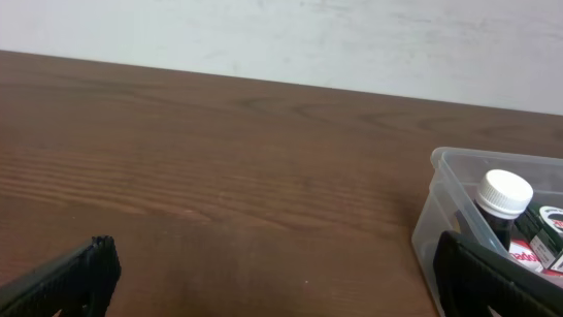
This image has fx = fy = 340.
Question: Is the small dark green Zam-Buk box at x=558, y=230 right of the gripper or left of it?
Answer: Hmm, right.

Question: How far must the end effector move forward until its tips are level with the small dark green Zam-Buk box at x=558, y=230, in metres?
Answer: 0.135m along the approach axis.

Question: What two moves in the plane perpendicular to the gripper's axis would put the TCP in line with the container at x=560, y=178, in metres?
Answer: Move 0.261m to the right and 0.095m down.

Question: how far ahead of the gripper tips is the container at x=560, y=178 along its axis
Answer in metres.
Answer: 0.177m along the approach axis.

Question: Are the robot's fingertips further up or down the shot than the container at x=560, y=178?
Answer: The robot's fingertips are further down in the shot.

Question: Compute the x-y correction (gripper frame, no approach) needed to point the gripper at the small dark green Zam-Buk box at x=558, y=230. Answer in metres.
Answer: Shift 0.235m to the right and 0.117m down.

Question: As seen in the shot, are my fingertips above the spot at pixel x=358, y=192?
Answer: No.

